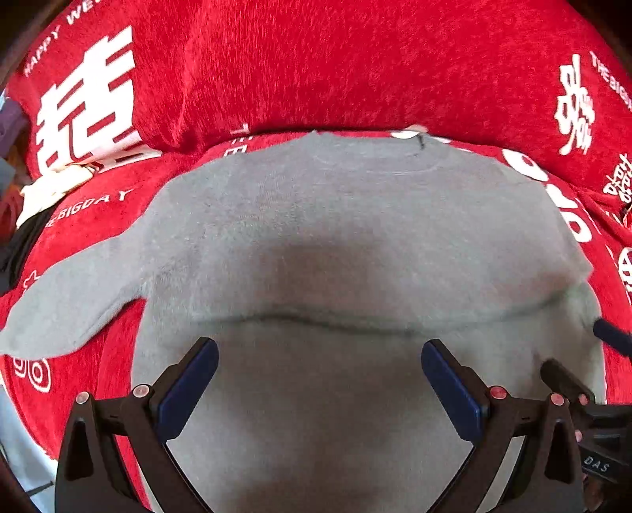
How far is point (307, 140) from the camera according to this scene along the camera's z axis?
26.1 centimetres

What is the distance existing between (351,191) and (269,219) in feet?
0.245

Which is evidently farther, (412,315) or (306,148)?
(306,148)

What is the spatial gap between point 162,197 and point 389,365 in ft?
0.878

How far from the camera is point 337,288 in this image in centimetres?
15.4

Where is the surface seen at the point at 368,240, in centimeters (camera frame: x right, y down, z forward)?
(3.6, -2.0, 16.9)

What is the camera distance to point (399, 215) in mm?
183

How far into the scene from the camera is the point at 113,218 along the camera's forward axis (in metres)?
0.236

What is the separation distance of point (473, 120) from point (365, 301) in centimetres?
30.4

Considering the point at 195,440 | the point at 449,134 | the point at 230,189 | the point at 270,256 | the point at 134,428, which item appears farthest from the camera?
the point at 449,134

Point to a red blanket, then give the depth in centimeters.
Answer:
(336, 67), 20.7 centimeters

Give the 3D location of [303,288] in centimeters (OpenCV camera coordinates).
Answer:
(-0.9, 1.2, 15.5)

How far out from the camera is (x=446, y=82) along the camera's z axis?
0.661ft

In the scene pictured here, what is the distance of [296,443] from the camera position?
11.0cm

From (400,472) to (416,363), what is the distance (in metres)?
0.069

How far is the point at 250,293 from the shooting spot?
154 mm

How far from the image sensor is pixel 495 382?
0.387 ft

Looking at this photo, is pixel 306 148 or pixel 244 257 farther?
pixel 306 148
